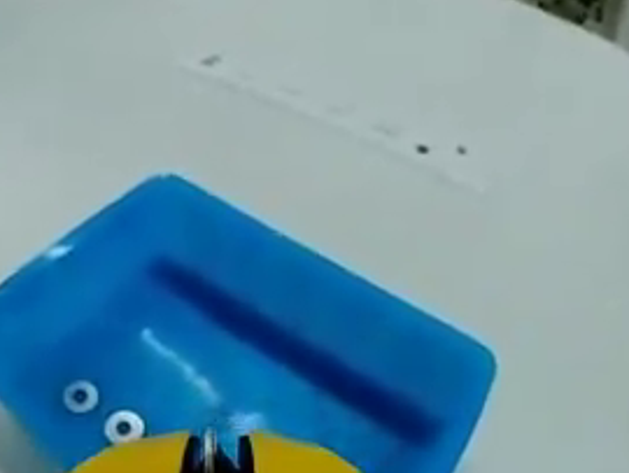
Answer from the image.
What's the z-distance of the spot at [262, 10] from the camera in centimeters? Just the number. 51.3
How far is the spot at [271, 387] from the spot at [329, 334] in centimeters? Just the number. 3.4
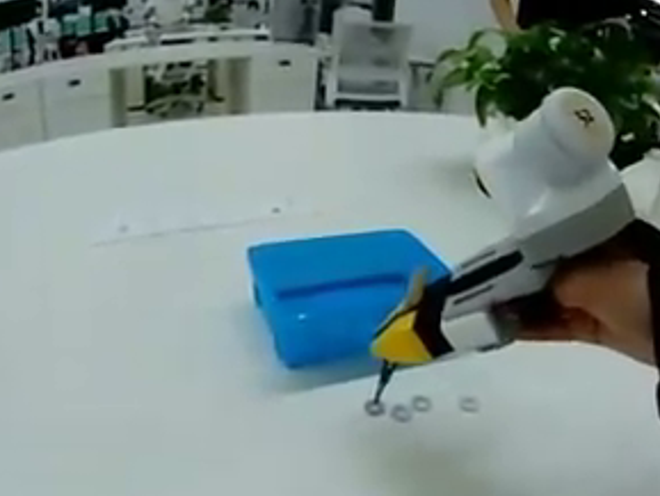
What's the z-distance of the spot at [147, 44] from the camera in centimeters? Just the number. 382.5
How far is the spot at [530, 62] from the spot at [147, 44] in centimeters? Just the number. 400.6
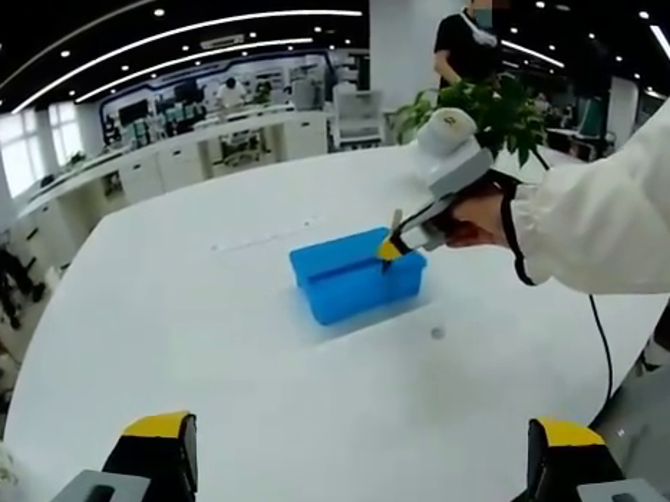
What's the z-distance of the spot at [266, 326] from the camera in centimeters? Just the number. 39.0
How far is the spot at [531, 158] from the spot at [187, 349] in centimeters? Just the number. 141.2
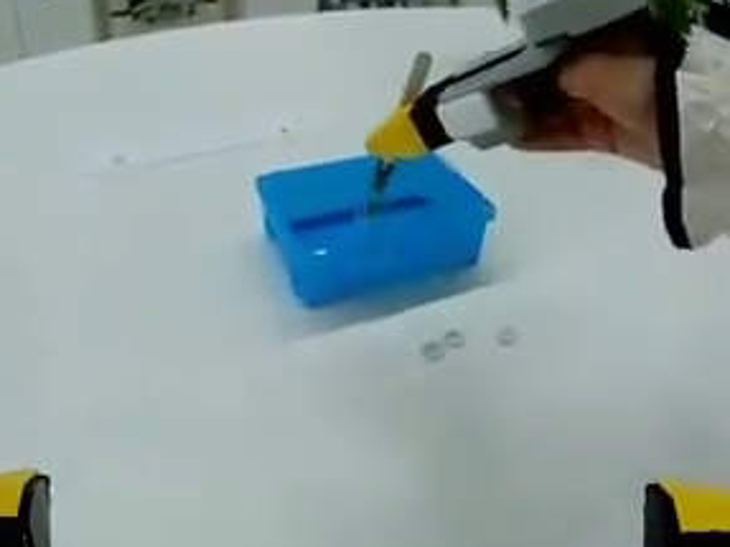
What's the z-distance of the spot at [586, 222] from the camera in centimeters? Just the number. 49.7
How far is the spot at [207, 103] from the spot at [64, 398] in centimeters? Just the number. 48.5
